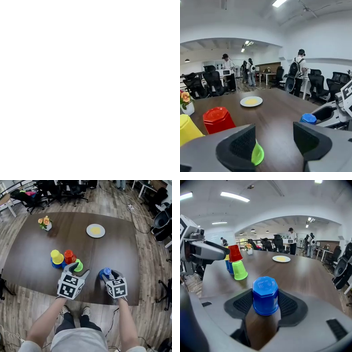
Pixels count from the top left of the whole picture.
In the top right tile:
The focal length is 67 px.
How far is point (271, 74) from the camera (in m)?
3.727
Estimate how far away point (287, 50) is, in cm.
281.0
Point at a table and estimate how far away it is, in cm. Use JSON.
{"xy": [276, 110], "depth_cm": 38.3}
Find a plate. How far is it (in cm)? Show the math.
Pixel: (251, 101)
Opposite edges: (240, 102), (262, 102)
Size in pixels = 262 - 240 = 22 px
Real size ≈ 15.5 cm
Distance from the camera = focal length * real size / size in pixels = 67 * 15.5 / 22 = 47.2 cm
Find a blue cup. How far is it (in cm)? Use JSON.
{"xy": [309, 118], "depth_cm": 18.6}
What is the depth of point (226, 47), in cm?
399.8
